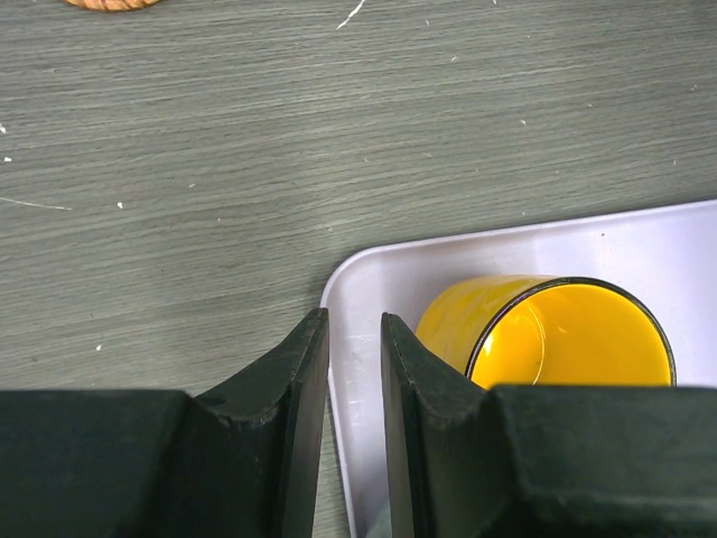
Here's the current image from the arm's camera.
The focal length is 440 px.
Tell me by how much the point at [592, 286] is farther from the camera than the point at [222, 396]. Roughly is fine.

9 cm.

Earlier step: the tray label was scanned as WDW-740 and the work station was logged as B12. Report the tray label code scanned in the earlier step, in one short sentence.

The tray label was scanned as WDW-740.

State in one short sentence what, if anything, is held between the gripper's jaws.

The gripper's jaws are open and hold nothing.

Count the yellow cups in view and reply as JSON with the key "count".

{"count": 1}

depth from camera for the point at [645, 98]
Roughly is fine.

26 cm.

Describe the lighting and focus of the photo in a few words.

Evenly lit and mostly sharp.

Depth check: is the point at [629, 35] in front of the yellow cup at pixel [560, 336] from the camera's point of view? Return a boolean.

False

